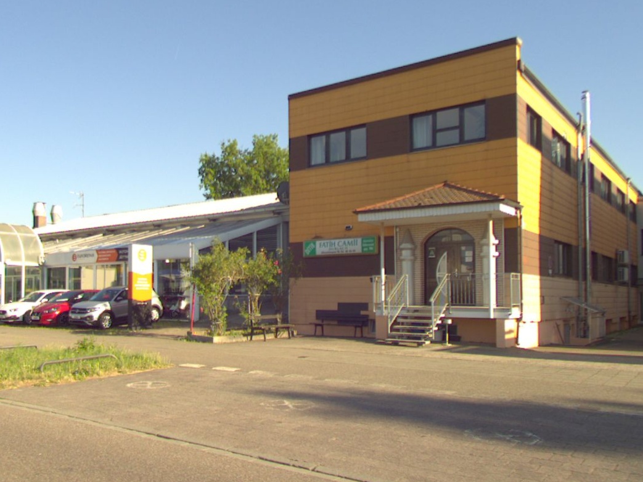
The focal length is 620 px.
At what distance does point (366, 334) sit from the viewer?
20150 millimetres

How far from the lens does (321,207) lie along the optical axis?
23.0m

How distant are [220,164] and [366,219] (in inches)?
2173

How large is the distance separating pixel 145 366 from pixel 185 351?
9.30 feet

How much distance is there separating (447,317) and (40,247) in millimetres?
21323

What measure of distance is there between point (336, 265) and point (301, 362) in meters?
10.4

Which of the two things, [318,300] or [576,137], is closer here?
[318,300]

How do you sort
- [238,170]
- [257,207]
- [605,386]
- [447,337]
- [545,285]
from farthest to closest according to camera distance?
[238,170]
[257,207]
[545,285]
[447,337]
[605,386]

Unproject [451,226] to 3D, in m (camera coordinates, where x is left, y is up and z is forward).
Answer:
(-4.07, 0.44, 20.95)

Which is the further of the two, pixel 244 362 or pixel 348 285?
pixel 348 285

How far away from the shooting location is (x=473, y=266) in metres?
20.5

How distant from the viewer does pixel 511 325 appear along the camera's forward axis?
62.3 ft

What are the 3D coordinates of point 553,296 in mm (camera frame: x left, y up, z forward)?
(-7938, -1927, 23272)

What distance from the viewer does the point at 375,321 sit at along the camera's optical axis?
20469mm

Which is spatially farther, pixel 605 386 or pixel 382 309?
pixel 382 309

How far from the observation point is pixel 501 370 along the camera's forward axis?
37.9ft

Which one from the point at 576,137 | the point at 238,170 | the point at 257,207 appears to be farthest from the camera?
the point at 238,170

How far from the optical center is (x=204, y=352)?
44.9 ft

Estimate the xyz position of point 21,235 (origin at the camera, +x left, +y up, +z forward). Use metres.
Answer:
(15.61, 0.32, 30.11)

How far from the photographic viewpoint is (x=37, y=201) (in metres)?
49.7

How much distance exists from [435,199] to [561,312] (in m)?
8.39

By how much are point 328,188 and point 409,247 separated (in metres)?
3.78

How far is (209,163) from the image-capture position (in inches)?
2984
